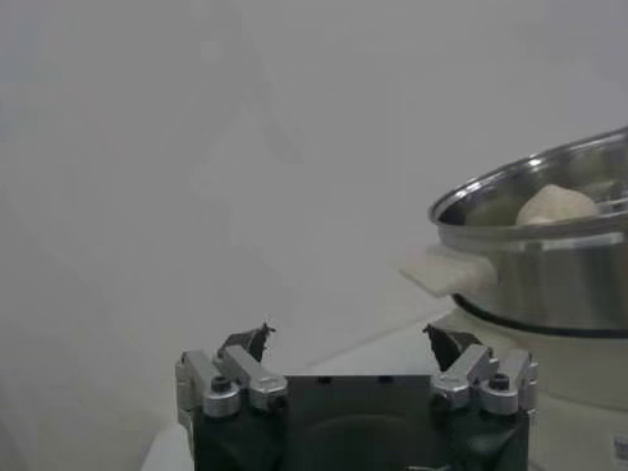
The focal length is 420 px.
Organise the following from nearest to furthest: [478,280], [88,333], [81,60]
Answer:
[478,280] → [81,60] → [88,333]

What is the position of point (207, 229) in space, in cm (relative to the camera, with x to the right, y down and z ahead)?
(-15.1, -0.8, 60.6)

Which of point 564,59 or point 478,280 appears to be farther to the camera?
point 564,59

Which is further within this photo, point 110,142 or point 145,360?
point 145,360

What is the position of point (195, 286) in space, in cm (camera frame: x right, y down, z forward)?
(-17.2, 7.3, 61.6)

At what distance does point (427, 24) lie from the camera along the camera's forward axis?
61.0 cm

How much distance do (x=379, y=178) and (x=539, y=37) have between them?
33.2 cm

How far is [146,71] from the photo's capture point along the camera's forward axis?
560 mm

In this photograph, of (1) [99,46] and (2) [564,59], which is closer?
(1) [99,46]

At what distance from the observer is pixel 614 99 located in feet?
2.219

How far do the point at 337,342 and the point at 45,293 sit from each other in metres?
0.424

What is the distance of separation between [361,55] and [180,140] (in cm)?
28.2

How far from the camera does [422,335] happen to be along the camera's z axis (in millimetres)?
630

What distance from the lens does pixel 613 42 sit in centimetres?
65.6

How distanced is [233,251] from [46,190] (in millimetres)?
256

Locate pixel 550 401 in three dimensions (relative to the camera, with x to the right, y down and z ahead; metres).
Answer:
(0.166, 0.116, 0.288)

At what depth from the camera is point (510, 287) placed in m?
0.271

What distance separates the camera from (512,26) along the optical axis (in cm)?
62.9

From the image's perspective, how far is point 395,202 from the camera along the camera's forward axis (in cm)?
64.9

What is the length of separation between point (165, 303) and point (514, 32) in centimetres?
66.2

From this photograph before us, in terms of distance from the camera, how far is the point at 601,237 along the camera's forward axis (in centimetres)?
22.3

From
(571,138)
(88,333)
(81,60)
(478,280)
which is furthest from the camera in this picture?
(571,138)

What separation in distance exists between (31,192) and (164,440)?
1.244ft
